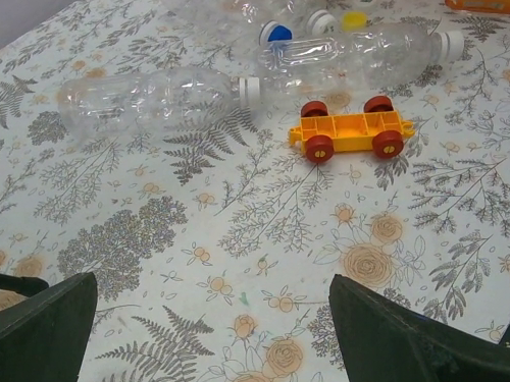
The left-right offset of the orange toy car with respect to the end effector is sixteen centimetres right.
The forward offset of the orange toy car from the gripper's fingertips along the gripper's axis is twenty-five centimetres.
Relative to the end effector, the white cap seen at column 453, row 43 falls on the right.
